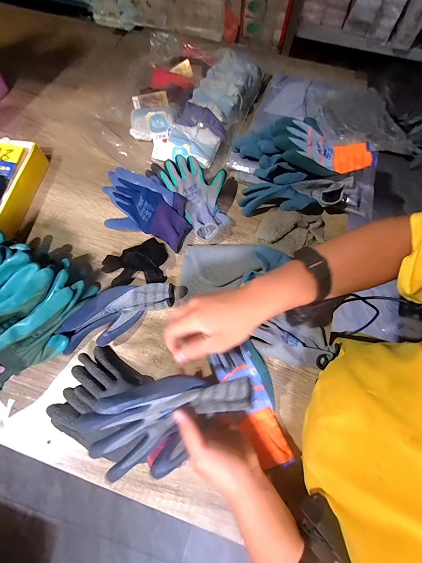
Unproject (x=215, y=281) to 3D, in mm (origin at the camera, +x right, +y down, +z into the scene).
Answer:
(8, 0, 492)

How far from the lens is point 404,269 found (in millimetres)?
310

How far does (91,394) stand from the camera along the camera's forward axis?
38.9 centimetres

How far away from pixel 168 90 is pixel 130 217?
0.362 meters

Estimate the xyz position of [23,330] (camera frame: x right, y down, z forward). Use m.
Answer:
(-0.271, 0.071, 0.361)

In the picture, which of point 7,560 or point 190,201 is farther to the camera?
point 7,560

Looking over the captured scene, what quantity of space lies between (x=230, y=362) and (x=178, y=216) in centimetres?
30.3

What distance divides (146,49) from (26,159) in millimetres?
530

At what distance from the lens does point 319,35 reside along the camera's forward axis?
1.460 m

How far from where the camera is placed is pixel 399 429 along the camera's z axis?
23.1 centimetres

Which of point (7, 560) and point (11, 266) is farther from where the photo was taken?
point (7, 560)

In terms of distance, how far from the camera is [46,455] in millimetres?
388

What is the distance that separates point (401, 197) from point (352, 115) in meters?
1.796

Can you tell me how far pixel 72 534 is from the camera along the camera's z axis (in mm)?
1098

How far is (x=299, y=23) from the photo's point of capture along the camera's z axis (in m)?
1.407

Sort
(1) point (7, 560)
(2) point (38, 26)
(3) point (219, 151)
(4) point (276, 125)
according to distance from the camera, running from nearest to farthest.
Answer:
1. (4) point (276, 125)
2. (3) point (219, 151)
3. (2) point (38, 26)
4. (1) point (7, 560)

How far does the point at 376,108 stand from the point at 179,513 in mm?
978

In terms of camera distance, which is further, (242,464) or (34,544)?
(34,544)

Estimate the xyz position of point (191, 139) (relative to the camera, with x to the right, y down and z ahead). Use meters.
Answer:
(-0.045, -0.328, 0.578)

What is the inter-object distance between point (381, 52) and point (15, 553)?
3.130m

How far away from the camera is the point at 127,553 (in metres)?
1.083

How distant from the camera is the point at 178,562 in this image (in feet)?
3.554

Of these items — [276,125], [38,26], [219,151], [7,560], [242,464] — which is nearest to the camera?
[242,464]
